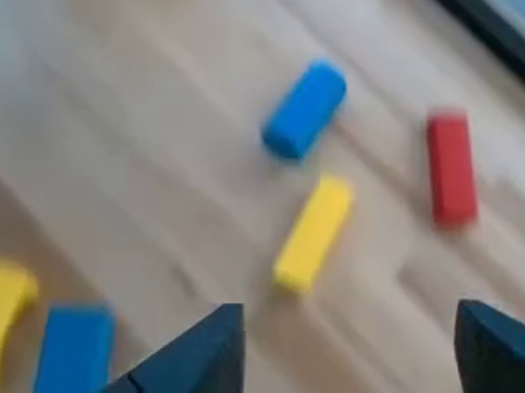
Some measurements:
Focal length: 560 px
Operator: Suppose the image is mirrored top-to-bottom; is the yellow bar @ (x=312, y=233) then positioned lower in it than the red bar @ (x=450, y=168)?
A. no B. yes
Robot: A
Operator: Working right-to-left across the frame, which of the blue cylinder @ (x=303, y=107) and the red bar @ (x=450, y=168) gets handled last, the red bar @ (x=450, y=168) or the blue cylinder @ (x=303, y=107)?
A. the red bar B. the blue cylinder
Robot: B
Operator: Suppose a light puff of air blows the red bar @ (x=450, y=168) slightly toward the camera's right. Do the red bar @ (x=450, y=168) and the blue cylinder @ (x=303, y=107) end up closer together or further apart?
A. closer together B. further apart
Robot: B
